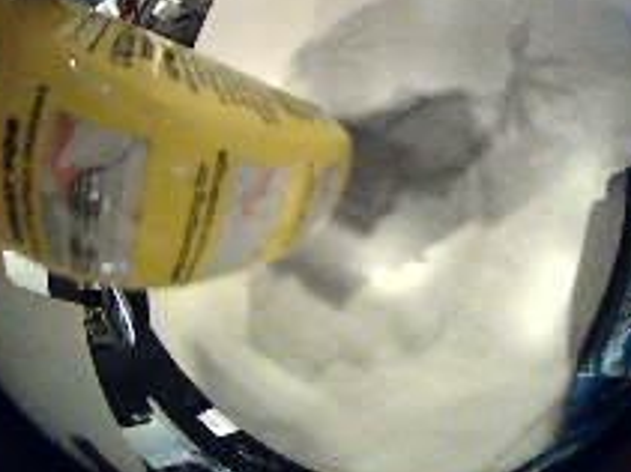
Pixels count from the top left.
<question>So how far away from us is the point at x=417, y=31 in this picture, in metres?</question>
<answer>~0.086 metres.</answer>
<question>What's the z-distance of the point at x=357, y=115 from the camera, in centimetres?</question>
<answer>~11.9 centimetres.</answer>
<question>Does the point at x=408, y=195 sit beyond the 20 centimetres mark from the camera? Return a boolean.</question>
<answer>False</answer>
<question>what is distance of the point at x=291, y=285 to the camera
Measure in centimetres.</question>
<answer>~17.0 centimetres.</answer>
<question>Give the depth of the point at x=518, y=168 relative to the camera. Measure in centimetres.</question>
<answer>~8.4 centimetres.</answer>
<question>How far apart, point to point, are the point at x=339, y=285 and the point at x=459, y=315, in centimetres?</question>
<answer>~7.1 centimetres.</answer>
